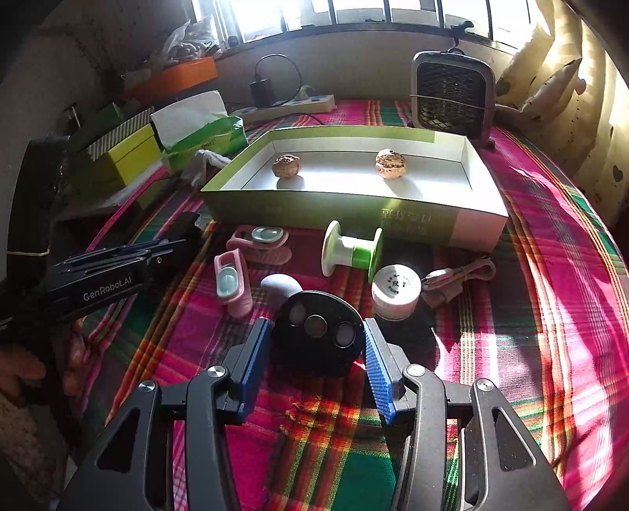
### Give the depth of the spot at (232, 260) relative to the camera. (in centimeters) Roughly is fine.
16 cm from the camera.

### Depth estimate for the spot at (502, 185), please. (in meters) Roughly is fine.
Around 0.19 m.

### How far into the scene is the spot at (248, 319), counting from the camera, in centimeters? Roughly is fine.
The camera is 14 cm from the spot at (248, 319).

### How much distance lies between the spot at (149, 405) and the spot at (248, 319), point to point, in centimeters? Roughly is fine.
Looks like 9 cm.

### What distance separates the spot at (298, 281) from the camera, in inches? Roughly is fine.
The spot at (298, 281) sits about 6 in away.

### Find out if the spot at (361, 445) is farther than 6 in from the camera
Nope.

